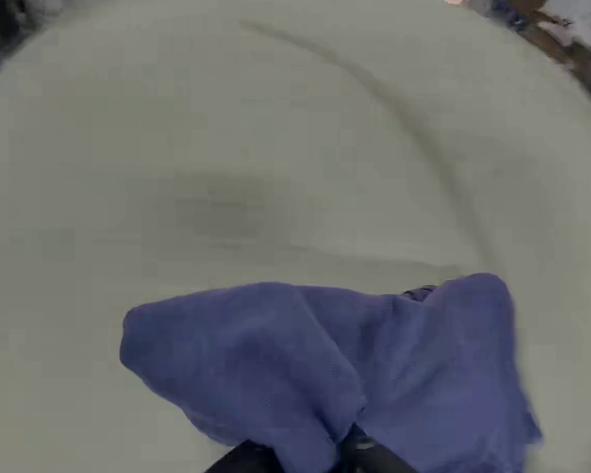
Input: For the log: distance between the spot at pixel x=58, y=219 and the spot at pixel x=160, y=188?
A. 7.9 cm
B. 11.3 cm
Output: B.
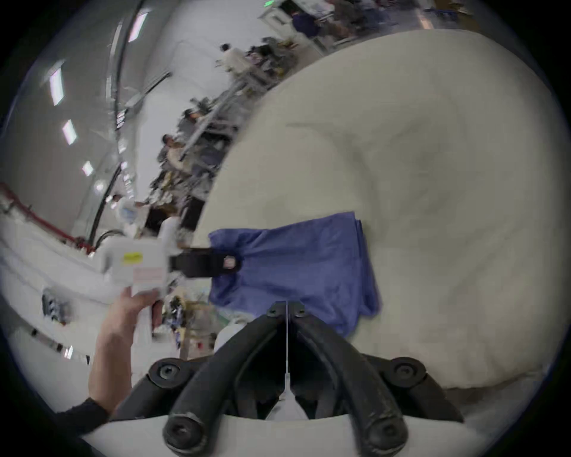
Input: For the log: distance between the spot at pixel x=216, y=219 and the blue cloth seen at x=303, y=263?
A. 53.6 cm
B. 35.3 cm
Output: A.
